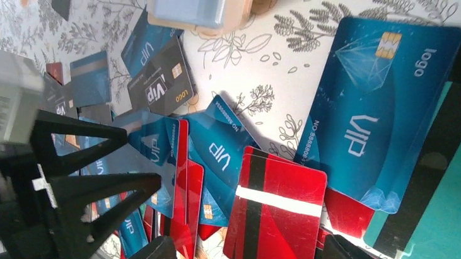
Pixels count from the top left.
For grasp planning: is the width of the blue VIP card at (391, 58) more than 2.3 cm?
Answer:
yes
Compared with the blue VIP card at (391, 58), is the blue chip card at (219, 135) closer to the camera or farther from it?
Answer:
farther
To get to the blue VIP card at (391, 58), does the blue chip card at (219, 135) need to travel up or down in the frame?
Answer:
up
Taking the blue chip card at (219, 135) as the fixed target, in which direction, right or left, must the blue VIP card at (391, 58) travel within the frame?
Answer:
left
